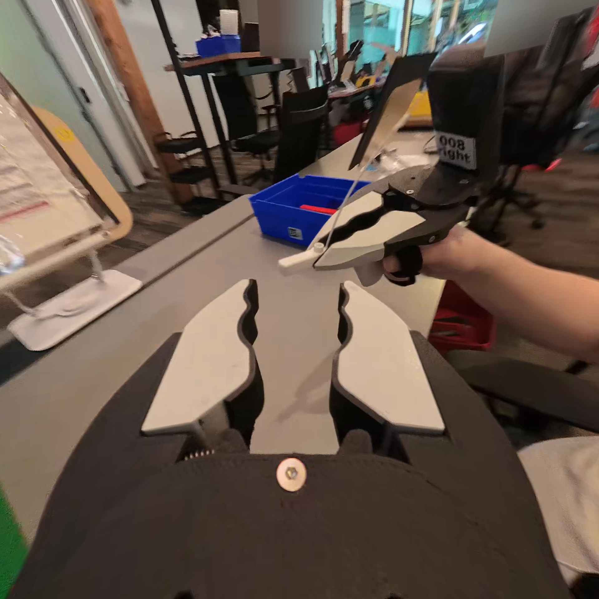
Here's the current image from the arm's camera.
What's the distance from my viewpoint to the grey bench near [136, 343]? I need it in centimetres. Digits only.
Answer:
45.3
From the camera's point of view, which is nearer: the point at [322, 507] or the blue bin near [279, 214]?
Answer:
point at [322, 507]
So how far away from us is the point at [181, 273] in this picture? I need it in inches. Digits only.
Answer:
24.1
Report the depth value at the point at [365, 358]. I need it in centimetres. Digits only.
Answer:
8.1
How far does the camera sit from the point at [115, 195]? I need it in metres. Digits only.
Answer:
0.512
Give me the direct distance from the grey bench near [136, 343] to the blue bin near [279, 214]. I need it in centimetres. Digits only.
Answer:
41.5
